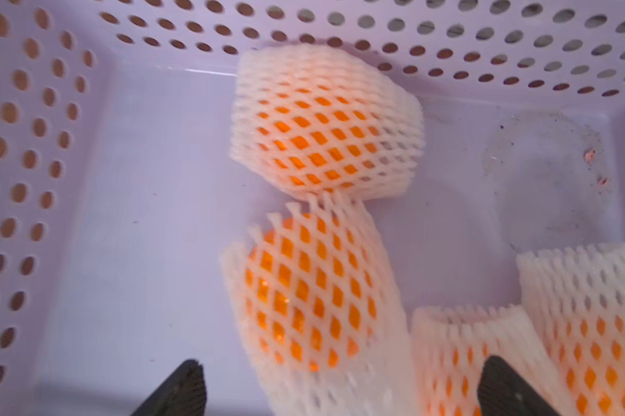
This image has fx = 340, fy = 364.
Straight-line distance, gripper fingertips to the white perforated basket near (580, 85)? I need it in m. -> roughly 0.192 m
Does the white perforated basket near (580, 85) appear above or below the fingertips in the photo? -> above
